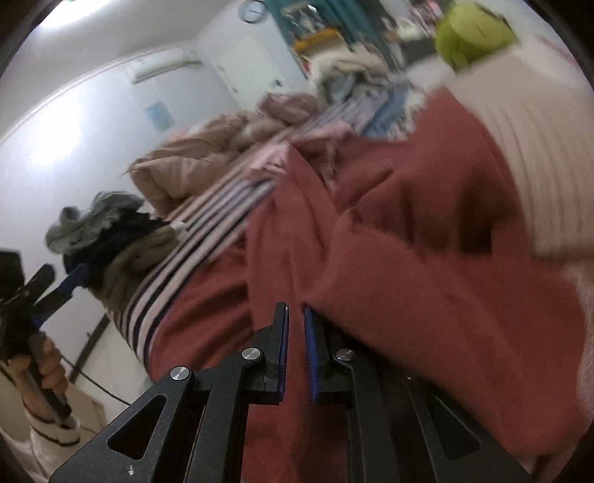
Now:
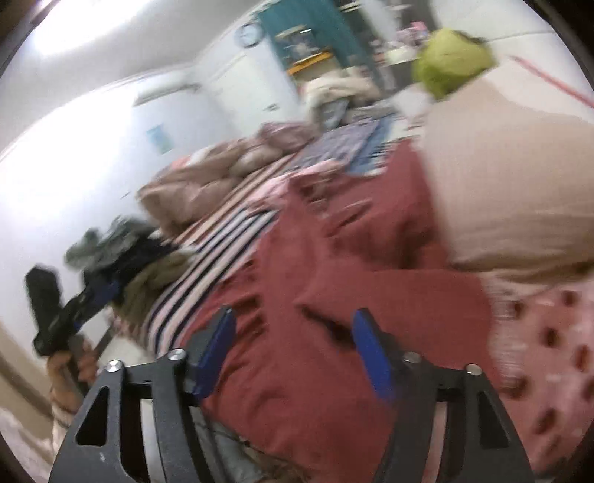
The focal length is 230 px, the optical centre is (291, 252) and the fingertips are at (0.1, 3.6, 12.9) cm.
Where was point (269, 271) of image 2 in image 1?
[261, 252]
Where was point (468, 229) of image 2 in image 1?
[556, 203]
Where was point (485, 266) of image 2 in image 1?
[573, 256]
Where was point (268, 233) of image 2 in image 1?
[264, 205]
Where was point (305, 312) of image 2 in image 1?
[315, 315]
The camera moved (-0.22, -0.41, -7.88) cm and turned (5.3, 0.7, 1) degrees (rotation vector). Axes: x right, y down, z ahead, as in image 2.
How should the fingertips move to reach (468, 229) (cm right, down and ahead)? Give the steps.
Same point in image 1: (556, 203)
Lens distortion: too large to triangulate
Depth by eye ≈ 14.1 cm
Right of the camera ≈ 14.0 cm
Down from the camera ≈ -1.8 cm
Offset = (right, down, depth) - fingertips = (14.0, -1.8, 14.1) - (0.1, 3.6, 12.9) = (13.9, -5.4, 1.2) cm
If I closed now, would that point be between the fingertips? no
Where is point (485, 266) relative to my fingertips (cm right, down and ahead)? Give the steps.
Same point in image 1: (573, 256)
Lens distortion: too large to triangulate
Depth by eye ≈ 13.3 cm
Right of the camera ≈ 15.4 cm
Down from the camera ≈ 1.1 cm
Offset = (right, down, depth) - fingertips = (15.4, 1.1, 13.3) - (0.1, 3.6, 12.9) = (15.3, -2.5, 0.4) cm
If I closed now, would that point be between the fingertips? no
